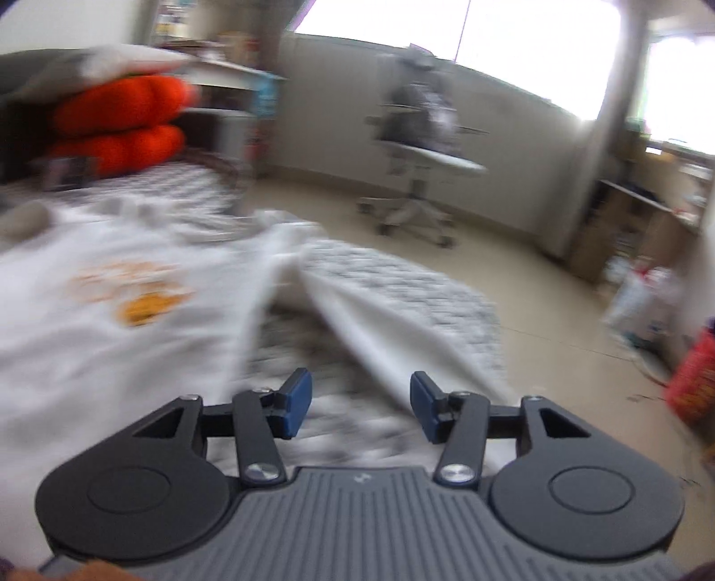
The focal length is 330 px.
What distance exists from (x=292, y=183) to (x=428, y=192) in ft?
3.109

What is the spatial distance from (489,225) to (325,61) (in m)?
1.649

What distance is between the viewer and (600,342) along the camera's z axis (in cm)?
125.3

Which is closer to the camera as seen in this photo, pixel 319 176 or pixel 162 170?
pixel 162 170

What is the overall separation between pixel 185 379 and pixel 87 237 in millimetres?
271

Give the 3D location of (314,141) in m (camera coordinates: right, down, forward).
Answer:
(-0.307, -1.077, 2.132)

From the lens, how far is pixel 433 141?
1523 millimetres

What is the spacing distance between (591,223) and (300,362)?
7.588ft

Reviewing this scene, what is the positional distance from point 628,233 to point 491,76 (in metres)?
1.408

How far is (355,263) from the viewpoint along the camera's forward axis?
0.368 m

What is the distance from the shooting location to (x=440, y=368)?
9.61 inches

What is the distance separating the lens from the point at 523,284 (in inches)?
62.61

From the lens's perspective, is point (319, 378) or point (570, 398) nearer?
point (319, 378)

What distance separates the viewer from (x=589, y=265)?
1883 millimetres

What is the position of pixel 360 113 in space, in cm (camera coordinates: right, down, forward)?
(1.3, -123.7, 200.7)

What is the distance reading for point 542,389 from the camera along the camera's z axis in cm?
91.1

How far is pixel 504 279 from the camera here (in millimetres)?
1581

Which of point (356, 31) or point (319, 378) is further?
point (356, 31)

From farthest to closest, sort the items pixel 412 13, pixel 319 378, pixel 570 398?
1. pixel 412 13
2. pixel 570 398
3. pixel 319 378

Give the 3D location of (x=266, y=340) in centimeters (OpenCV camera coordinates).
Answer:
(-6.6, 3.1, 22.8)

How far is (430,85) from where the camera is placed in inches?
65.13

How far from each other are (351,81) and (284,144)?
2.137 ft

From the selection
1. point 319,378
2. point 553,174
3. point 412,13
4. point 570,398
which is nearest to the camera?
point 319,378
